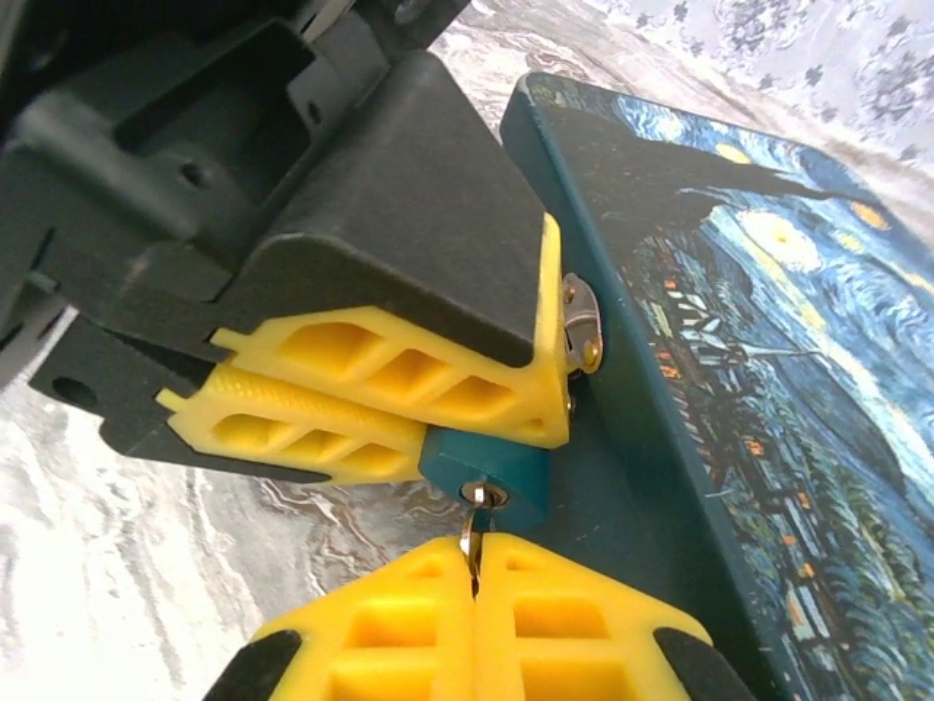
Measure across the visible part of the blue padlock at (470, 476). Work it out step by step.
Physical size: about 2.4 cm
Edge pixels: (418, 464), (548, 495)
Size in the image = sqrt((548 - 418)^2 + (495 - 464)^2) = 134 px
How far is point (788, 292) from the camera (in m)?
0.14
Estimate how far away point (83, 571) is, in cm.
13.8
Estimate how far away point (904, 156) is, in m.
0.41
